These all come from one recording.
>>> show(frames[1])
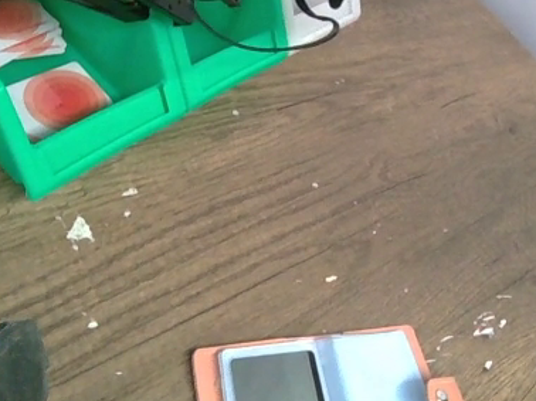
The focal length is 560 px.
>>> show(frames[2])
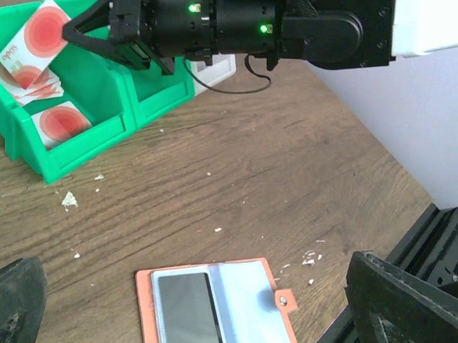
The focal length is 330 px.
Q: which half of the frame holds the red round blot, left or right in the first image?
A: left
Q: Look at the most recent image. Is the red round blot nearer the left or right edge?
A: left
